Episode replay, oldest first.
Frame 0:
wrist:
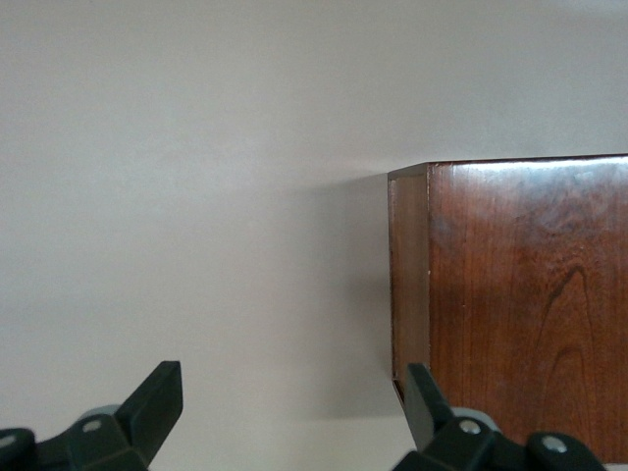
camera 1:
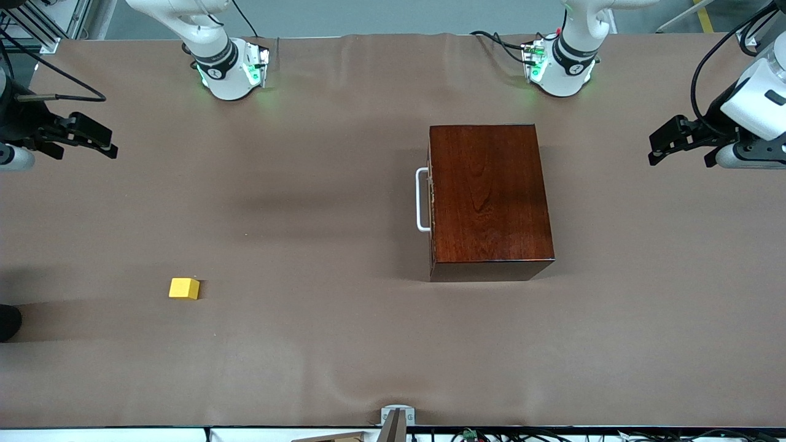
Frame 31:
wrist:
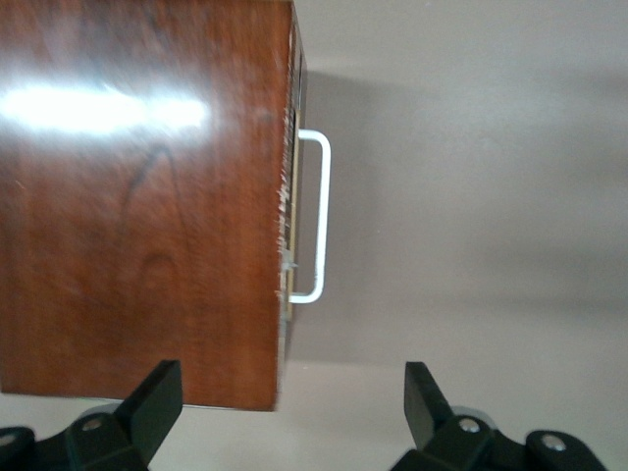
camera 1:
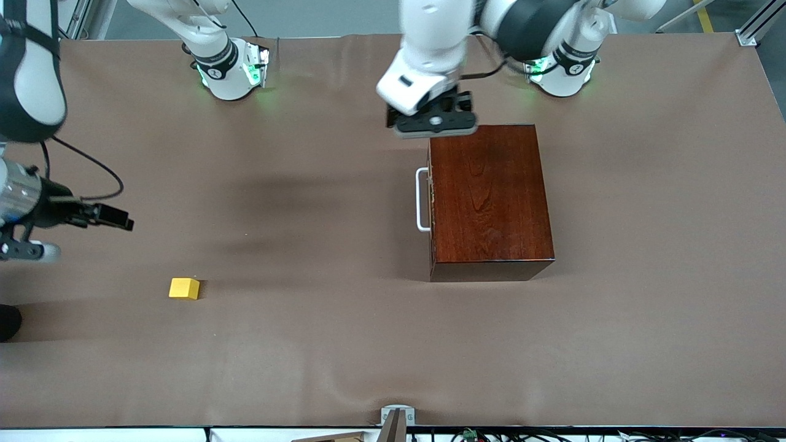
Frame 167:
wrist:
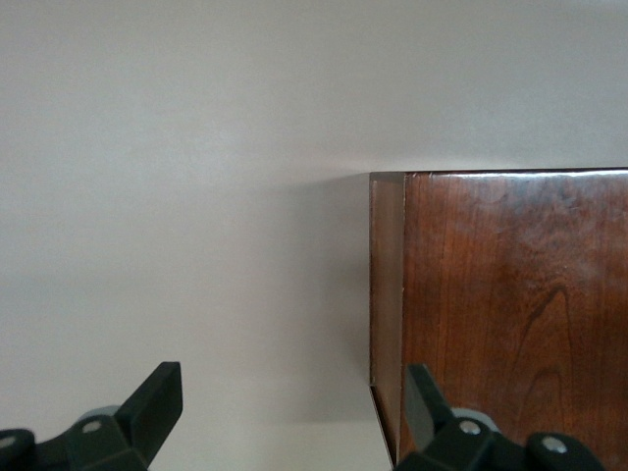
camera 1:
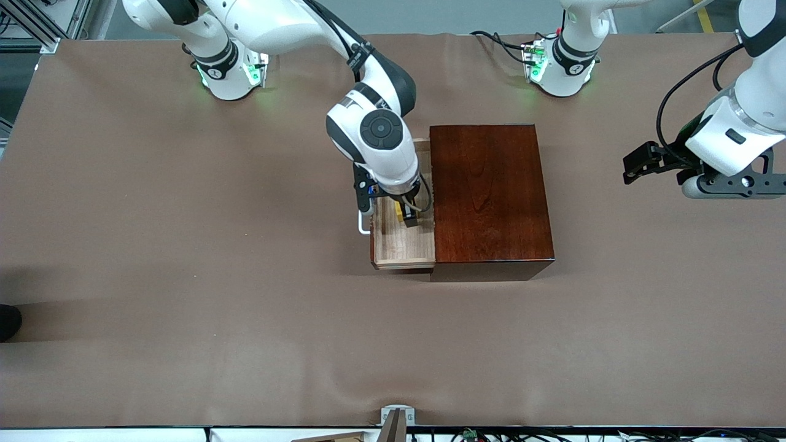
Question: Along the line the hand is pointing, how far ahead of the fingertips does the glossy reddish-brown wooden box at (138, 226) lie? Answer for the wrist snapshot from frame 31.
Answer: 6.1 inches.

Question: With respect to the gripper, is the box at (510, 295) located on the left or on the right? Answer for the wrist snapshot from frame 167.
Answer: Right.

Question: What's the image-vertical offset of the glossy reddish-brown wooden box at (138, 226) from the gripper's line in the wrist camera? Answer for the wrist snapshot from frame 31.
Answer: Up: 2.4 inches.

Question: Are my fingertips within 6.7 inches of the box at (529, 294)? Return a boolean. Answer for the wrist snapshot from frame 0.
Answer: False

